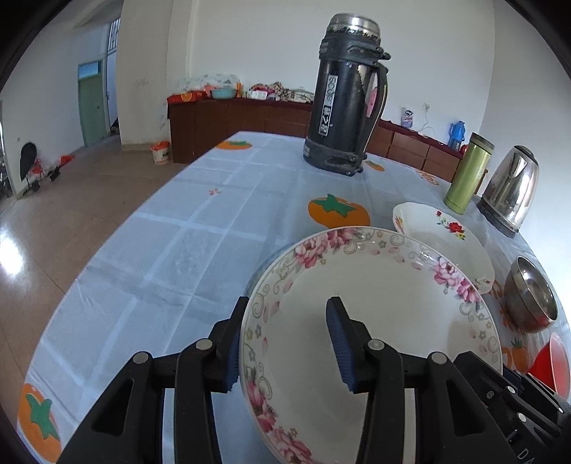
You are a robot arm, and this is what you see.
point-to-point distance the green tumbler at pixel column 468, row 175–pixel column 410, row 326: 407 mm
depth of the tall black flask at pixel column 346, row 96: 309 mm
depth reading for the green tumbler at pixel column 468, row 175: 328 mm
